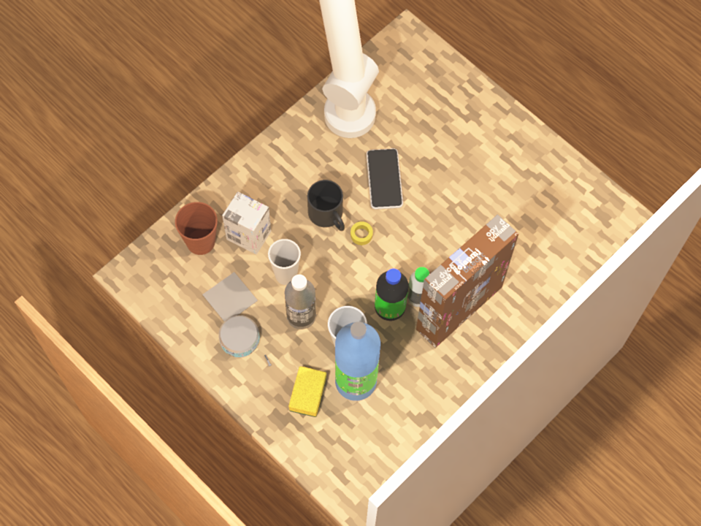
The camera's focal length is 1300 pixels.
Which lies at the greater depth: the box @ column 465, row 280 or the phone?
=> The phone.
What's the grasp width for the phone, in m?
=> Around 0.07 m.
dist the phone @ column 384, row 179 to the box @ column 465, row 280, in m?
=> Around 0.47 m.
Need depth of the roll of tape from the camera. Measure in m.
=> Around 2.86 m.
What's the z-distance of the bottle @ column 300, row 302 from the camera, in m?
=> Around 2.66 m.
